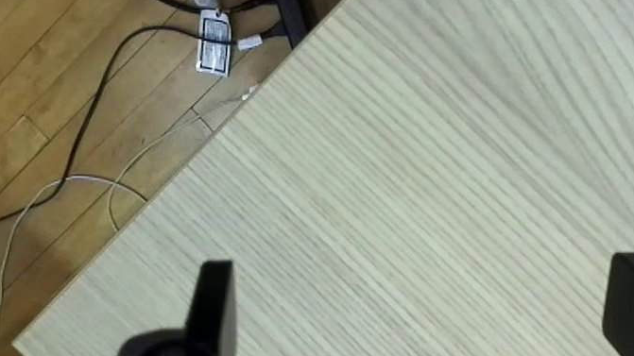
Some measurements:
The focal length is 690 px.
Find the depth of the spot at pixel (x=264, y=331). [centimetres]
The depth of the spot at pixel (x=264, y=331) is 34.1 centimetres.
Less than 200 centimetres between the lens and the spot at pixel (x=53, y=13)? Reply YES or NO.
YES.
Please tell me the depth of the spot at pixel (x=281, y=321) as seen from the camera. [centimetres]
Measured from the camera, the spot at pixel (x=281, y=321) is 33.9 centimetres away.
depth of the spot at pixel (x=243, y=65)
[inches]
From where the picture was taken, the spot at pixel (x=243, y=65) is about 39.8 inches away.
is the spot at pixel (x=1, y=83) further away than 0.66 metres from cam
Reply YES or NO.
YES.
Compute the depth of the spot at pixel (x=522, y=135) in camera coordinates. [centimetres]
The estimated depth of the spot at pixel (x=522, y=135) from the camera is 32.2 centimetres.
